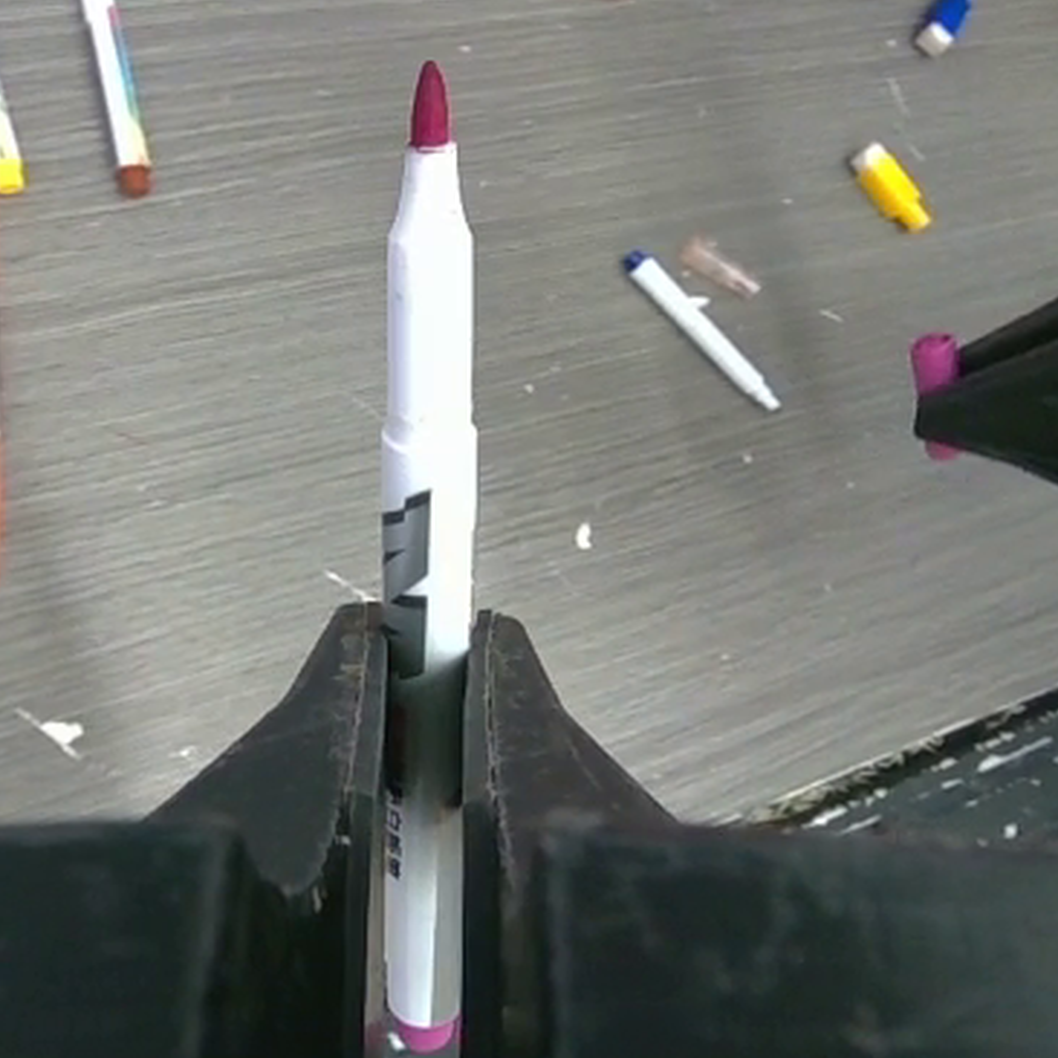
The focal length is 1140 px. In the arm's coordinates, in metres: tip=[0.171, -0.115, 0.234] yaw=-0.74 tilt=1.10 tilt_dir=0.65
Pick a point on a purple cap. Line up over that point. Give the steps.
Purple cap: at (938, 354)
Going straight down, the gripper lands at: (176, 678)
Error right in the picture ≈ 0.189 m
Error up in the picture ≈ 0.091 m
Picture right, in the arm's axes = (cos(yaw), sin(yaw)) = (cos(-0.74), sin(-0.74)) = (0.738, -0.674)
Picture up, in the arm's axes = (-sin(yaw), cos(yaw)) = (0.674, 0.738)
Move = error right · picture right + error up · picture up = 0.189 · (0.738, -0.674) + 0.091 · (0.674, 0.738) = (0.201, -0.060) m
Target = tip + move = (0.171, -0.115) + (0.201, -0.060) = (0.372, -0.175) m
Distance to move = √(0.201² + (-0.060)²) = 0.210 m
Already lined up (within 0.02 m)? 0.210 ≥ 0.02, so no
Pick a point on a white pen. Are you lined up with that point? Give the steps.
White pen: at (648, 276)
Going straight down, the gripper lands at: (176, 678)
Error right in the picture ≈ 0.166 m
Error up in the picture ≈ 0.155 m
Picture right, in the arm's axes = (cos(yaw), sin(yaw)) = (cos(-0.74), sin(-0.74)) = (0.738, -0.674)
Picture up, in the arm's axes = (-sin(yaw), cos(yaw)) = (0.674, 0.738)
Move = error right · picture right + error up · picture up = 0.166 · (0.738, -0.674) + 0.155 · (0.674, 0.738) = (0.227, 0.003) m
Target = tip + move = (0.171, -0.115) + (0.227, 0.003) = (0.398, -0.112) m
Distance to move = √(0.227² + 0.003²) = 0.227 m
Lined up (within 0.02 m)? 0.227 ≥ 0.02, so no
